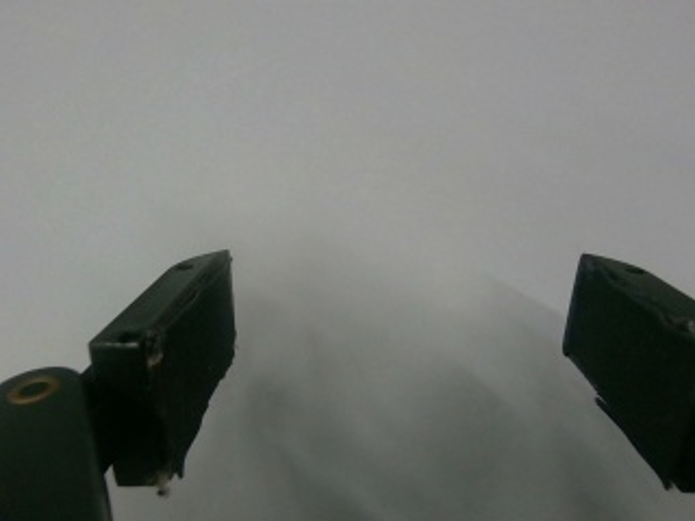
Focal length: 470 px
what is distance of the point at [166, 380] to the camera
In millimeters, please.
Looks like 67 mm.
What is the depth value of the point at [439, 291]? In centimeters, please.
About 15.2 cm from the camera.
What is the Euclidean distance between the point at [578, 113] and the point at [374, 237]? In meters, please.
The distance is about 0.116 m.
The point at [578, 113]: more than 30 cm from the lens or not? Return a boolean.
false
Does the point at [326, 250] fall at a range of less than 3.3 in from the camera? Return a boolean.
false
